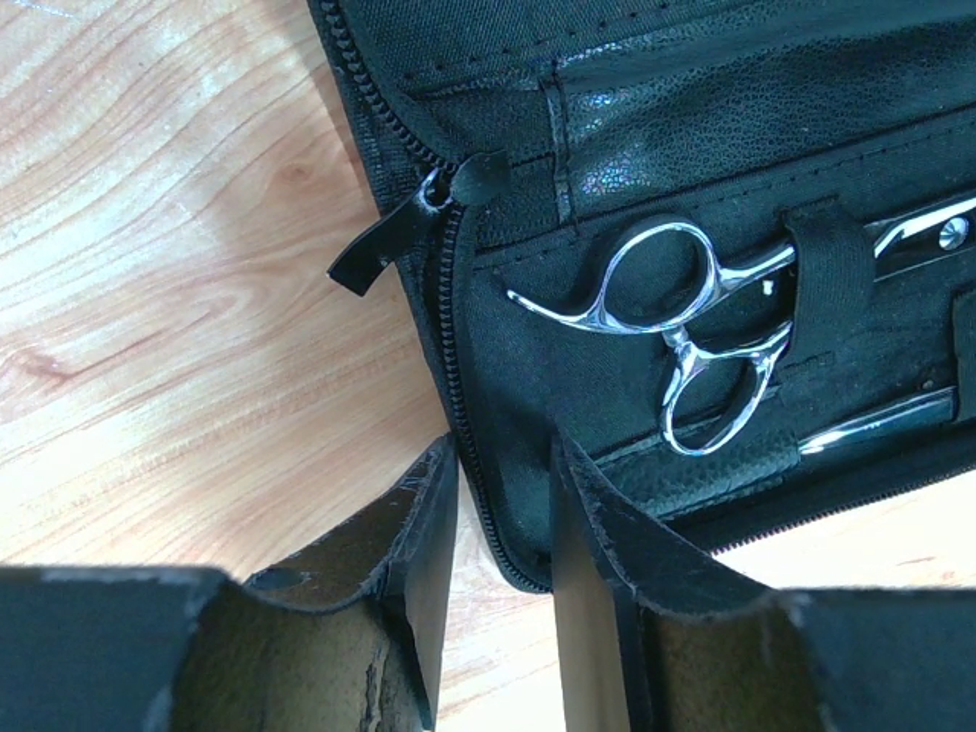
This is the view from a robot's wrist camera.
L/R of the scissors at [935, 232] w.r.t. gripper: right
Euclidean distance to the black case at [557, 121] from fingertips: 7.0 cm
the scissors at [935, 232] approach depth from fingertips: 3.4 cm
